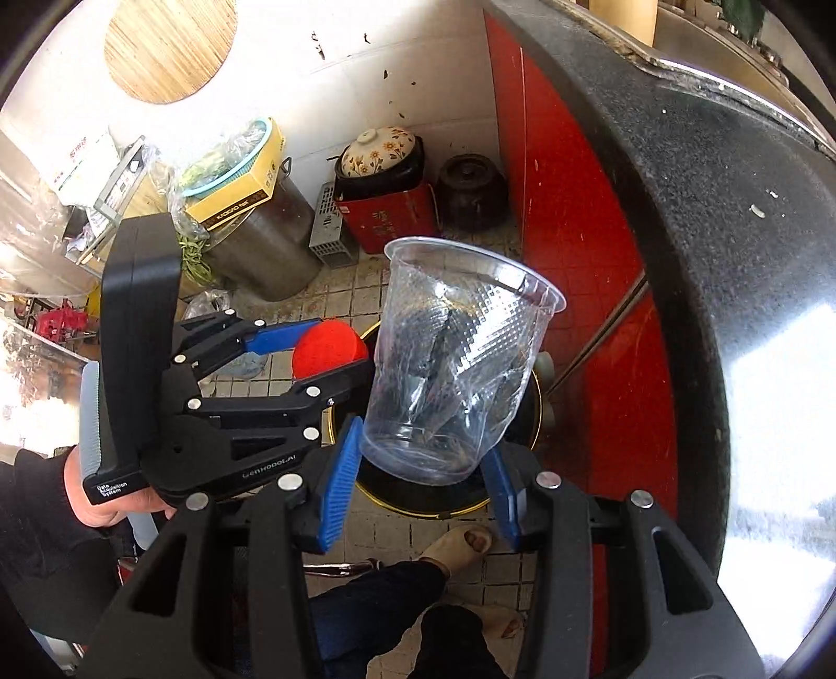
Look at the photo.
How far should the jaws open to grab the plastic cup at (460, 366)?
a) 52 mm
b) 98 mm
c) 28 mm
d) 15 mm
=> a) 52 mm
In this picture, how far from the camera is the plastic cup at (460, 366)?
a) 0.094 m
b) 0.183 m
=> a) 0.094 m
